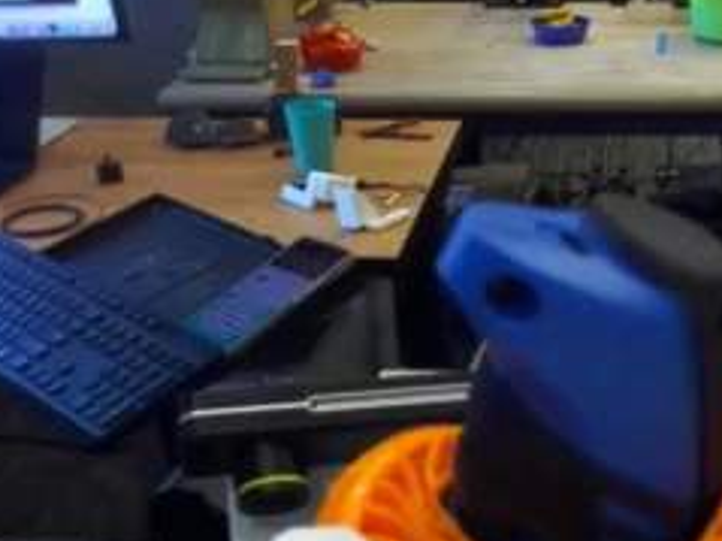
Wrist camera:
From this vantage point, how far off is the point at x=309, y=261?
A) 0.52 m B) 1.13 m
B

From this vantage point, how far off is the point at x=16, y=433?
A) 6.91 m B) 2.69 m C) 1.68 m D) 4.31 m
B

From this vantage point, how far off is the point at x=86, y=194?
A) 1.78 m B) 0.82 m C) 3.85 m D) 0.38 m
A

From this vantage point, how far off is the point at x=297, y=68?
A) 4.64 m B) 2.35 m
B

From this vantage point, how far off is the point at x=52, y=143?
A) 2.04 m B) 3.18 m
A

